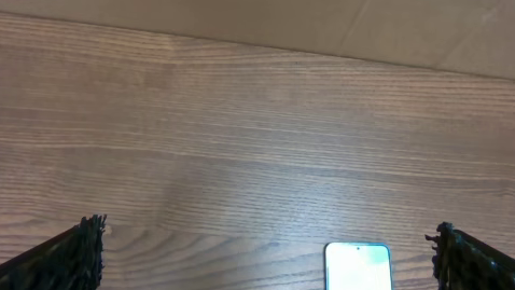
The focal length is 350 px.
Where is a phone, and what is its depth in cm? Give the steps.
Location: (356, 260)
Endpoints: (325, 278), (391, 278)
Size in pixels = 391 − 325 = 66 px
True size ≈ 7.6 cm
Distance = focal length × true size ÷ size in pixels = 350 × 7.6 ÷ 66 = 40.3 cm
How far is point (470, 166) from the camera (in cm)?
46.2
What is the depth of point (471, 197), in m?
0.447
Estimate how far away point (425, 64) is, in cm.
50.2
